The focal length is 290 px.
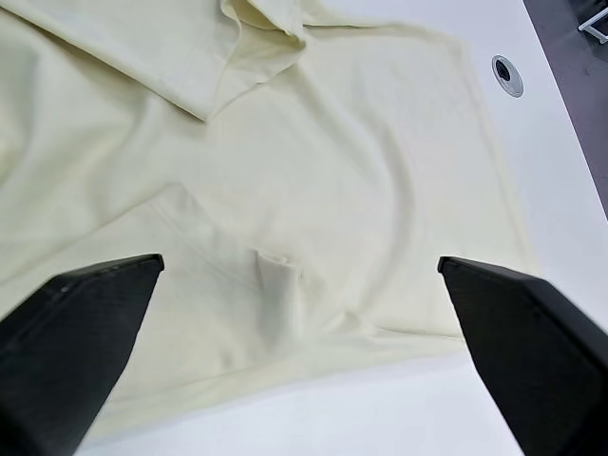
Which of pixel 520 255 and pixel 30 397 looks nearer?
pixel 30 397

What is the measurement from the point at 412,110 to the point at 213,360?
269 millimetres

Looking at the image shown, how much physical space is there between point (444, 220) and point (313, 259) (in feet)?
0.451

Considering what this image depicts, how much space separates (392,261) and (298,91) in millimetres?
150

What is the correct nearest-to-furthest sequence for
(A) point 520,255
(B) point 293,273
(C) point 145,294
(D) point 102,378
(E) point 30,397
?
(E) point 30,397
(D) point 102,378
(C) point 145,294
(B) point 293,273
(A) point 520,255

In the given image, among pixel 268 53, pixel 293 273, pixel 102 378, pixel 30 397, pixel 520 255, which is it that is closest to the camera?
pixel 30 397

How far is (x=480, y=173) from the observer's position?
11.48 inches

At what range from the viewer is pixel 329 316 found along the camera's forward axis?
18.4cm

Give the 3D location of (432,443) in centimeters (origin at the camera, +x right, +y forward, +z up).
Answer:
(8.7, 19.5, -13.5)

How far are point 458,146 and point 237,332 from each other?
27.2 cm

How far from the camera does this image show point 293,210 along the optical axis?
0.197 meters

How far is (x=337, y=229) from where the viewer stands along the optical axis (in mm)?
208

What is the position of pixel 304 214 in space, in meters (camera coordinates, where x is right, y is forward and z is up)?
(0.001, 0.200, 0.021)

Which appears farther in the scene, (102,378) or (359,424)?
(359,424)

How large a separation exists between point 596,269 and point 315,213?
1.200 ft

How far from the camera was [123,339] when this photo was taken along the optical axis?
0.081 m

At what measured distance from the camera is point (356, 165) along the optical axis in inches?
9.12

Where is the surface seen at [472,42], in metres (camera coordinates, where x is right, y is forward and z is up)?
(0.204, 0.346, 0.243)

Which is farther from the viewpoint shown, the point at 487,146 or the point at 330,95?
the point at 487,146

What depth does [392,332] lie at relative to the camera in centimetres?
20.3

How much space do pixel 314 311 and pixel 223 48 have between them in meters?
0.193

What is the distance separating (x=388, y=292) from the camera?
211mm

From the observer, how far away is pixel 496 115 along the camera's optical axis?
0.329 m
